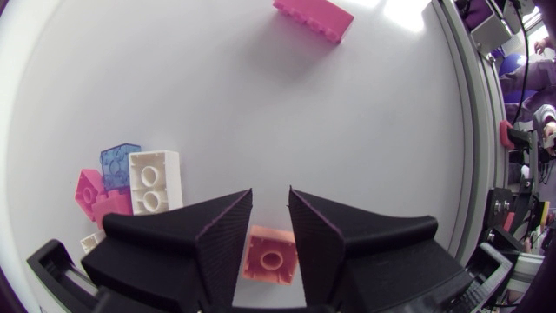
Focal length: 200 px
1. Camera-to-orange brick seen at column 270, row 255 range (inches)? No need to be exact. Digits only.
4
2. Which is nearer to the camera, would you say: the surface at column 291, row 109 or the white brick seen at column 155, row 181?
white brick seen at column 155, row 181
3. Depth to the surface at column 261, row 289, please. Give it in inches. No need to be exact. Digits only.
5
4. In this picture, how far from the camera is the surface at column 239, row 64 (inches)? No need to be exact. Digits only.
5
